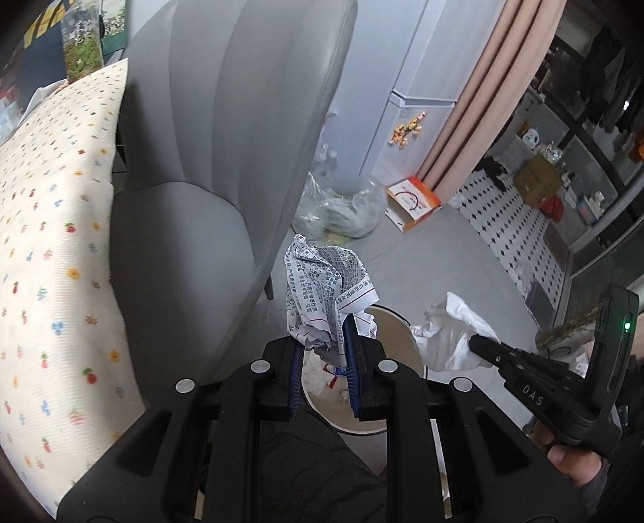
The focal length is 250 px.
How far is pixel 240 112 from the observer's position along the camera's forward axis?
0.323 meters

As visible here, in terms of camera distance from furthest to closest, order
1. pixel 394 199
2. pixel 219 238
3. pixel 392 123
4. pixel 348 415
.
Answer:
pixel 394 199
pixel 392 123
pixel 348 415
pixel 219 238

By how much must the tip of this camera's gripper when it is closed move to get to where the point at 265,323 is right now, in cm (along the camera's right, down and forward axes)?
(-18.9, 18.7, 67.2)

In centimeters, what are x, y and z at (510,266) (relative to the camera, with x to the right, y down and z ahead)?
(115.8, 5.7, 119.1)

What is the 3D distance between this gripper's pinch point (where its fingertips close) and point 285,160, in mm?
215

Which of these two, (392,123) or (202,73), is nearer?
(202,73)

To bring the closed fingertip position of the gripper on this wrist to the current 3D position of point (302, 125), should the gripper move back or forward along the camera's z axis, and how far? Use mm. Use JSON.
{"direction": "forward", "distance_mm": 108}

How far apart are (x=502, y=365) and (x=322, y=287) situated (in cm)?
16.1

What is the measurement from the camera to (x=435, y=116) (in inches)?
32.30

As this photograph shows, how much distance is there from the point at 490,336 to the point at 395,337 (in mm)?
306

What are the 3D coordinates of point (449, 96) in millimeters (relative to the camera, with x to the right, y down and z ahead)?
(516, -652, 746)

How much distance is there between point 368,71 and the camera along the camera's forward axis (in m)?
0.659

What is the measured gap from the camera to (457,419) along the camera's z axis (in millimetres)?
50

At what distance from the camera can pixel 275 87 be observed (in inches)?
10.03

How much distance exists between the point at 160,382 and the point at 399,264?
951 mm

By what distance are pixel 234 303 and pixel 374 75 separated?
2.639 feet

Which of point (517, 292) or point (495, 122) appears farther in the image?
point (517, 292)

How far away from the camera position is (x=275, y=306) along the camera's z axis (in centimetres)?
83.8

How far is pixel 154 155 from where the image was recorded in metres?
0.409

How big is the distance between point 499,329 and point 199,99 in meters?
1.418

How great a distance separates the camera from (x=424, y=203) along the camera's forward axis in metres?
1.098

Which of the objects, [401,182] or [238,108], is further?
[401,182]

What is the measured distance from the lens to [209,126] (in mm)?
378

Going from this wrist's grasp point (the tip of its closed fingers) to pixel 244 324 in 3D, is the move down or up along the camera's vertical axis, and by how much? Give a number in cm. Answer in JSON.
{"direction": "down", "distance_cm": 7.8}

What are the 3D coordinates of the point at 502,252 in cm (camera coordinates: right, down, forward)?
(111.6, -3.5, 123.7)

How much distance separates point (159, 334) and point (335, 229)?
28.56 inches

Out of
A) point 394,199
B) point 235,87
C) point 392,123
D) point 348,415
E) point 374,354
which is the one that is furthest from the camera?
point 394,199
